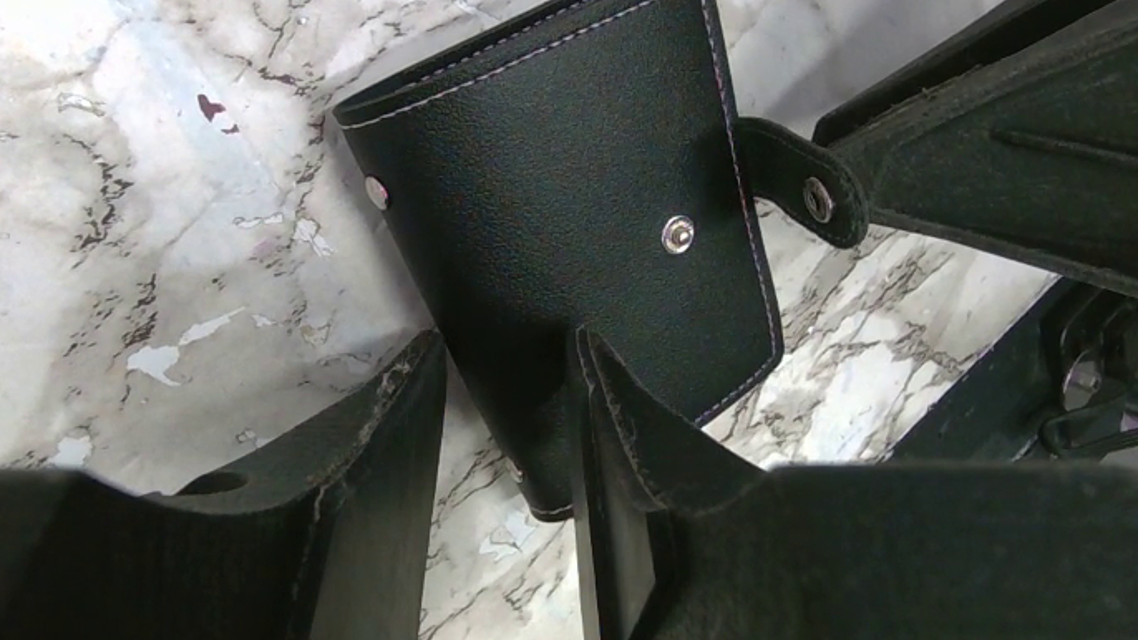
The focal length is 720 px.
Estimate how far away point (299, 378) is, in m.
0.142
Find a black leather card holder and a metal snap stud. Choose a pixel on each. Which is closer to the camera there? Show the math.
Black leather card holder: at (544, 146), depth ~ 13.7 cm
Metal snap stud: at (675, 237), depth ~ 15.7 cm
Depths: 13.7 < 15.7
Answer: black leather card holder
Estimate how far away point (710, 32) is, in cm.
14.8
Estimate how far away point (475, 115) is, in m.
0.129
